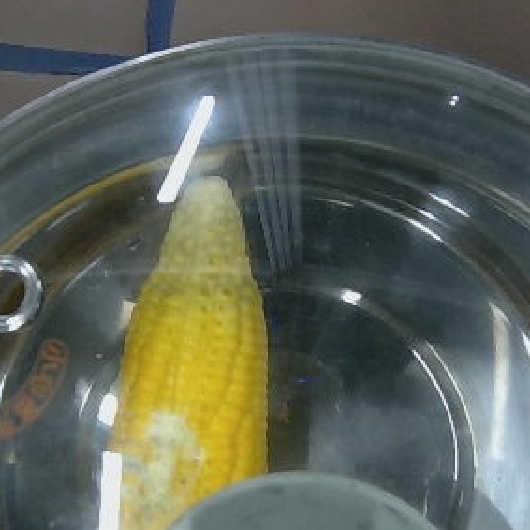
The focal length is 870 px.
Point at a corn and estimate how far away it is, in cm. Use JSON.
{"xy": [190, 424], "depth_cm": 23.8}
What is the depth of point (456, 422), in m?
0.286
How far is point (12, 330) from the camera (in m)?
0.236
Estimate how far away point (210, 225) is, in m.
0.239
